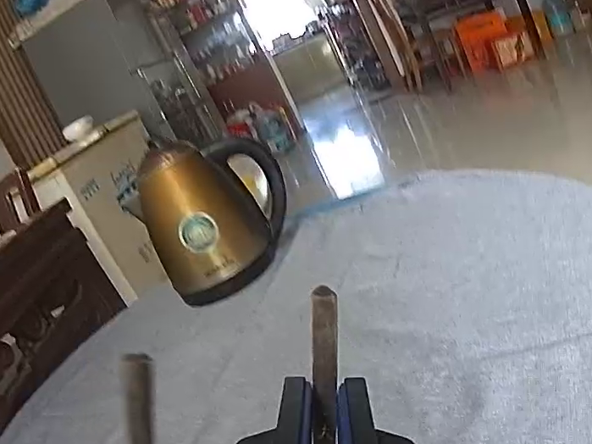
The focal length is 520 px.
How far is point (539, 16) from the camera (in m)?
3.988
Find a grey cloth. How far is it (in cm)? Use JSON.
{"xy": [564, 359], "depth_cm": 35.1}
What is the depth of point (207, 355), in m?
0.589
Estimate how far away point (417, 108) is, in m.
3.707
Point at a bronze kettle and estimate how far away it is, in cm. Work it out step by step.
Position in the image: (212, 233)
Opposite edges: (173, 142), (258, 276)
Size in pixels = √((258 − 173)² + (276 − 142)²) = 159 px
Real size ≈ 22.1 cm
Distance from the camera = focal length × real size ÷ size in pixels = 520 × 22.1 ÷ 159 = 72.3 cm
